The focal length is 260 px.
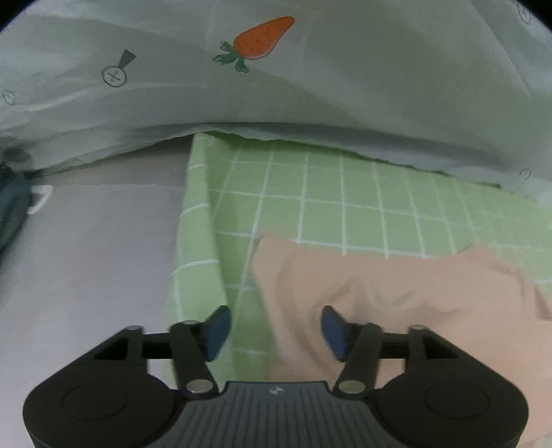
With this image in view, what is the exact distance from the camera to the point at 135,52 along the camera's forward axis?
5.84 inches

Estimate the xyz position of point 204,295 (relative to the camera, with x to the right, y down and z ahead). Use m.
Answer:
(-0.048, 0.035, 0.172)

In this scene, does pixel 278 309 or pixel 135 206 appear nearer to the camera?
pixel 278 309

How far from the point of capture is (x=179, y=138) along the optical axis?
11.77 inches

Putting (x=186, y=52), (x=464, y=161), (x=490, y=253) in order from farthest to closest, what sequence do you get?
(x=464, y=161) > (x=490, y=253) > (x=186, y=52)

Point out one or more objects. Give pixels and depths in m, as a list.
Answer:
- peach garment (397,286): 0.186 m
- green checked cloth (345,193): 0.243 m

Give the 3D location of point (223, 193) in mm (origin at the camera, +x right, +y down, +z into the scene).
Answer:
(-48, -50, 239)

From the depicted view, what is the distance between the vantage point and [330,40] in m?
0.15

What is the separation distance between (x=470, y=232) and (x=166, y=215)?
323mm

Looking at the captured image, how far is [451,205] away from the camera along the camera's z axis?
23.6cm

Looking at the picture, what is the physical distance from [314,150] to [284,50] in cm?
12.9

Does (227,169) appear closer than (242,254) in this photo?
No

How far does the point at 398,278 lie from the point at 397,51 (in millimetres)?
196

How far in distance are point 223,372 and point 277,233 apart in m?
0.12

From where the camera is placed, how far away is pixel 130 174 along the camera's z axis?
27.5cm

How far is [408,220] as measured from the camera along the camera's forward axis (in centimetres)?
22.6

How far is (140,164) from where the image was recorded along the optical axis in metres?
0.28

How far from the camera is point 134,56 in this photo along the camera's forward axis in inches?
5.94
